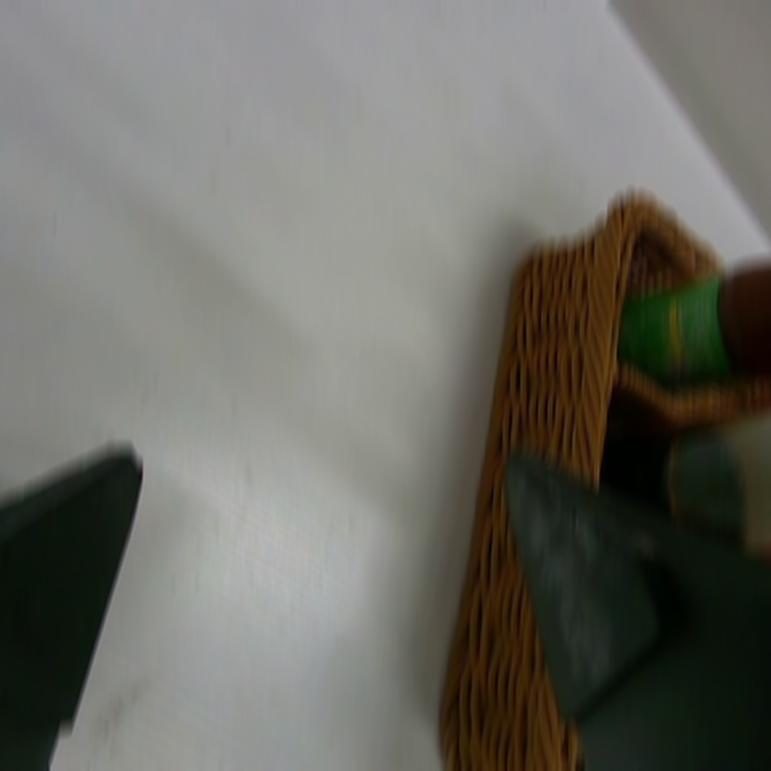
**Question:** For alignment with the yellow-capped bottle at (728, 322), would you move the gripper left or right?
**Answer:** Right

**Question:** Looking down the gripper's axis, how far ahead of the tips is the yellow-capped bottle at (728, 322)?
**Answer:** 11 centimetres

